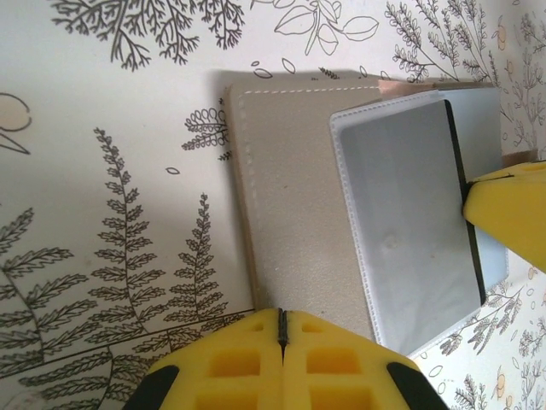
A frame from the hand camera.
Exercise: find the lateral displacement from the fingertips to the grey credit card at (409, 222).
Right 4.7 centimeters
In this wrist-cam shot, should you move up or down to point straight at the grey credit card at (409, 222)?
Up
Would the gripper still be short of the grey credit card at (409, 222) after advancing 8.9 centimeters in the direction it points? Write 1 for yes and 0 for no.
0
